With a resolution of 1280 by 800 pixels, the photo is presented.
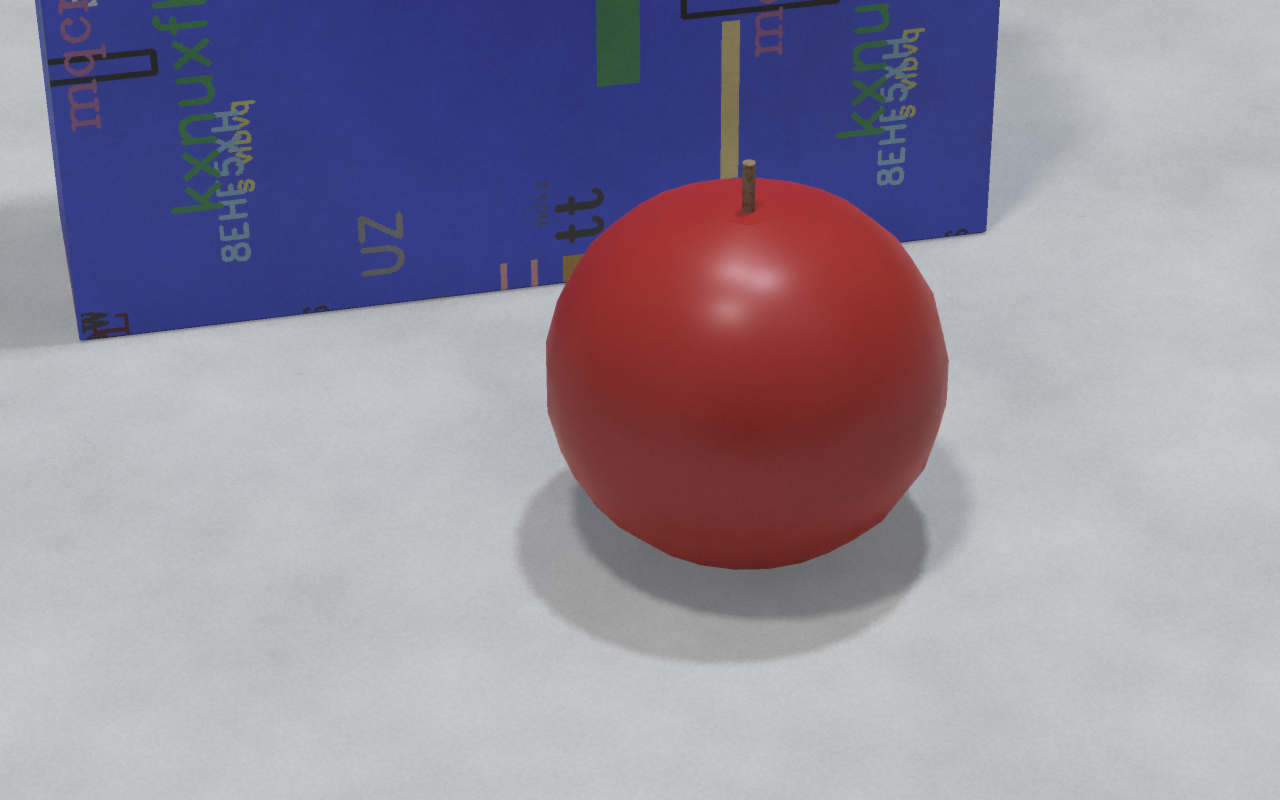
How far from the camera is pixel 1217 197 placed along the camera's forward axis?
2.518 feet

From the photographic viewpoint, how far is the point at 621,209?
0.73m

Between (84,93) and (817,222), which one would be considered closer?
(817,222)

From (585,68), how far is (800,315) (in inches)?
5.03

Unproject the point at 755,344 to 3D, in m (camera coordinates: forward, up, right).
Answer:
(0.598, 0.010, 0.021)

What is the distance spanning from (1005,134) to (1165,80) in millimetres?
51

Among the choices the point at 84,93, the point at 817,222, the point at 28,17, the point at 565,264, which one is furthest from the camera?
the point at 28,17

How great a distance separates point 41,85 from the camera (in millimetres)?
819

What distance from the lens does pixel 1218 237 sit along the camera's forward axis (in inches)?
29.59

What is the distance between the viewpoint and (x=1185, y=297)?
729mm

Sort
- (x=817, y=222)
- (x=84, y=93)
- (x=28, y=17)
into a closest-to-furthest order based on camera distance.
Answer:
(x=817, y=222) → (x=84, y=93) → (x=28, y=17)

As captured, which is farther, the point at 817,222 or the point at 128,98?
the point at 128,98

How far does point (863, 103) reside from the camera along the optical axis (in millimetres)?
727

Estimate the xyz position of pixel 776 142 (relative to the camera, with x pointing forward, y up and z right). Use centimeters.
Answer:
(72.8, 5.7, 3.0)

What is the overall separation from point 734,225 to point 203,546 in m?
0.13

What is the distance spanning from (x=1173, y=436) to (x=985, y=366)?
46 mm

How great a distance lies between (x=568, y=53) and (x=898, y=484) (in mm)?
139

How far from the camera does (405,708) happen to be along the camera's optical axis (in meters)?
0.61

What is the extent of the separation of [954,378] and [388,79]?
0.449 feet

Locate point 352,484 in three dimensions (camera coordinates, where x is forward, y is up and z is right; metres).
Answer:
(0.668, -0.017, -0.059)

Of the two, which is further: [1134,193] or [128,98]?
[1134,193]

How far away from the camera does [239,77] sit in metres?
0.69

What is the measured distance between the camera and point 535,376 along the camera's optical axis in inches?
27.67
